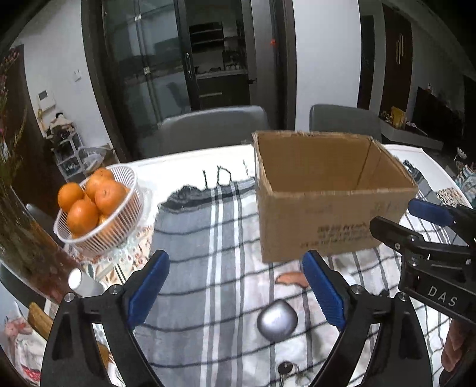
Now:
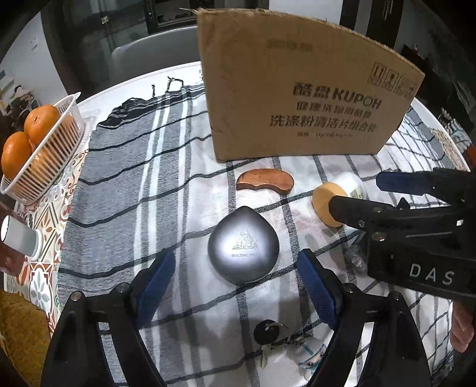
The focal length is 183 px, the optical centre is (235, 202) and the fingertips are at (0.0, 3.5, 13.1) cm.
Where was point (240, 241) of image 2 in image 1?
[275, 318]
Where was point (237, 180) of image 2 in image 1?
[276, 278]
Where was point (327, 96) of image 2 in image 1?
[339, 229]
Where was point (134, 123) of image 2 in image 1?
[194, 213]
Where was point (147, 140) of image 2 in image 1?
[208, 235]
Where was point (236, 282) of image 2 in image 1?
[270, 340]
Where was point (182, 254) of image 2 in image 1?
[239, 323]
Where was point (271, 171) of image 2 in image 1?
[297, 274]
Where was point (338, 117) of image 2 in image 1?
[346, 237]
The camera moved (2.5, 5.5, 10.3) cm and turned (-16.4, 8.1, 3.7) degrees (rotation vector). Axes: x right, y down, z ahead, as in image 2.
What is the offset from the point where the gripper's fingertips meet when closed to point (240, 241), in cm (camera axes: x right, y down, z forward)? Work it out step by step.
In image 1: (275, 318)
Lens distortion: too large to triangulate
Estimated depth ≈ 12.9 cm
Right of the camera = (x − centre x) × depth / focal length = (240 − 235) × 12.9 / 183 = 0.4 cm
Down from the camera = (y − centre y) × depth / focal length = (241 − 202) × 12.9 / 183 = 2.7 cm
Offset = (right, down, depth) − fingertips = (0.4, 2.7, 12.9) − (0.0, 3.5, 13.1) = (0.4, -0.8, -0.2) cm
Is that point where the fingertips would close? yes
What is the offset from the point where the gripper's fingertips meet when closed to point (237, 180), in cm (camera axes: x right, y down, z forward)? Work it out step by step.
In image 1: (276, 278)
Lens distortion: too large to triangulate
Estimated depth ≈ 17.0 cm
Right of the camera = (x − centre x) × depth / focal length = (237 − 235) × 17.0 / 183 = 0.2 cm
Down from the camera = (y − centre y) × depth / focal length = (180 − 202) × 17.0 / 183 = -2.0 cm
Offset = (right, down, depth) − fingertips = (0.2, -2.0, 17.0) − (0.0, 3.5, 13.1) = (0.2, -5.5, 3.9) cm
Is that point where the fingertips would close? no
